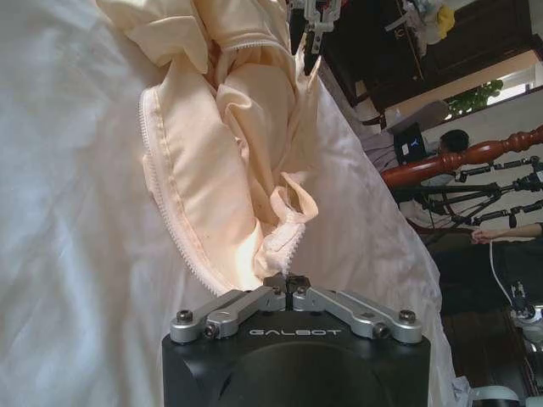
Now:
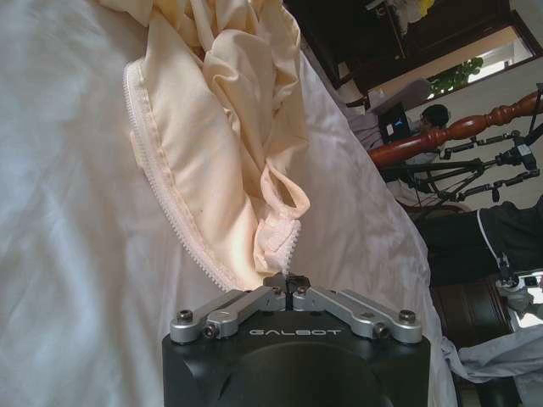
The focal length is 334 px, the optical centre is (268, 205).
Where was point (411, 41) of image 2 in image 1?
[429, 63]
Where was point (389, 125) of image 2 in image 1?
[405, 145]
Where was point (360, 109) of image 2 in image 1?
[376, 128]
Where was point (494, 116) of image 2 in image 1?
[511, 142]
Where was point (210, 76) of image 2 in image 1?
[224, 104]
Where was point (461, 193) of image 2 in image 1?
[476, 218]
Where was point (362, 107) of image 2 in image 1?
[378, 125]
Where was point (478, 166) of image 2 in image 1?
[494, 191]
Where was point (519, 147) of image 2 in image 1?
[538, 173]
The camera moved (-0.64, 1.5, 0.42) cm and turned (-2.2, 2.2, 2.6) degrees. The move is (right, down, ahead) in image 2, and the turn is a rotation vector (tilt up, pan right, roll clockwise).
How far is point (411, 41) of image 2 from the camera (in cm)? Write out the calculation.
Match in image 1: (429, 63)
Lens distortion: small
Without the rotation = (429, 63) rotated by (2.2, -2.2, -2.6) degrees = (409, 43)
Disparity in x = 409 - 411 = -2 px, too small to triangulate
Estimated depth ≈ 441.7 cm
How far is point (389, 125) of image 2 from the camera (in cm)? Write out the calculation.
Match in image 1: (405, 145)
Lens distortion: small
Without the rotation = (405, 145) rotated by (2.2, -2.2, -2.6) degrees = (388, 127)
Disparity in y = 127 - 125 = 2 px, too small to triangulate
Estimated depth ≈ 282.5 cm
